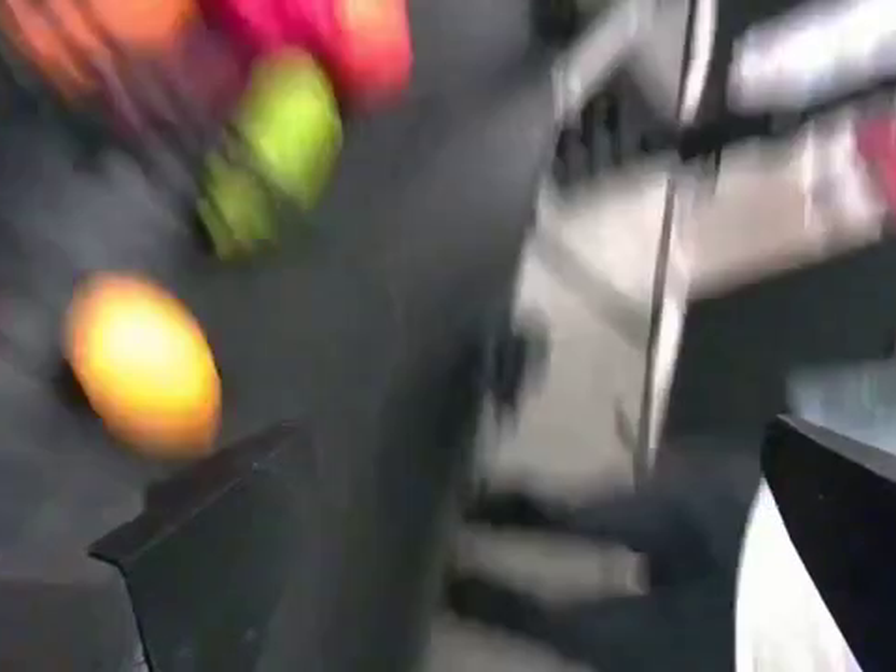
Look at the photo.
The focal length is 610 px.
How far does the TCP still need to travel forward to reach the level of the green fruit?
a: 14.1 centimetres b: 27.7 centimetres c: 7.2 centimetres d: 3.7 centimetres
b: 27.7 centimetres
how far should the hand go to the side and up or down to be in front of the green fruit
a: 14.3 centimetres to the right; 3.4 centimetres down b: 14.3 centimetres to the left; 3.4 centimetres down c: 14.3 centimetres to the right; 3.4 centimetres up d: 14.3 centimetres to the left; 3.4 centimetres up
d: 14.3 centimetres to the left; 3.4 centimetres up
